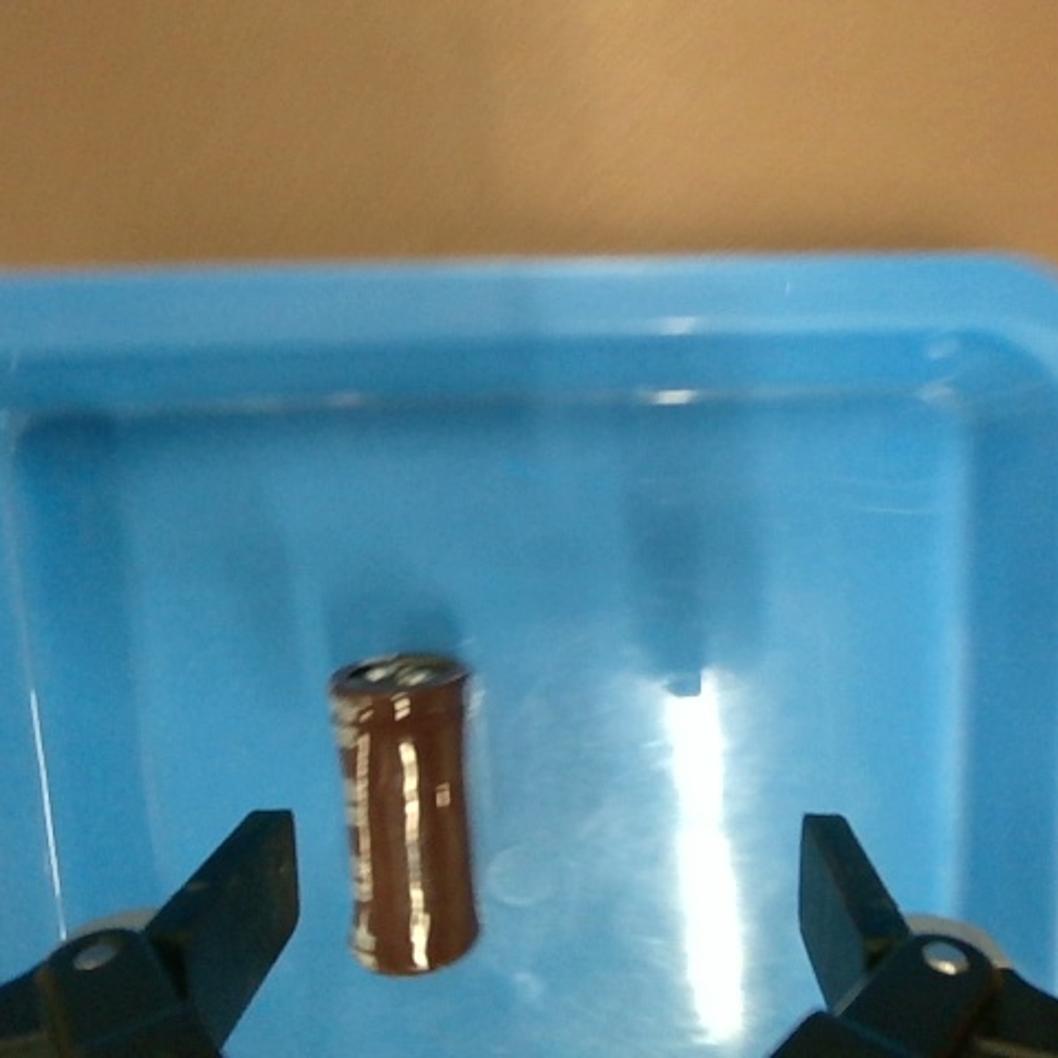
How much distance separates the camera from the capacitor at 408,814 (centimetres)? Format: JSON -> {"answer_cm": 17}
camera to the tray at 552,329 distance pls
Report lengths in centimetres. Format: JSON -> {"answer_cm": 16}
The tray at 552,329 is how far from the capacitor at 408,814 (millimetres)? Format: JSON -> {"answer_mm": 99}
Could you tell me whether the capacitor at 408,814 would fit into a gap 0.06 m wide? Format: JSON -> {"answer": true}
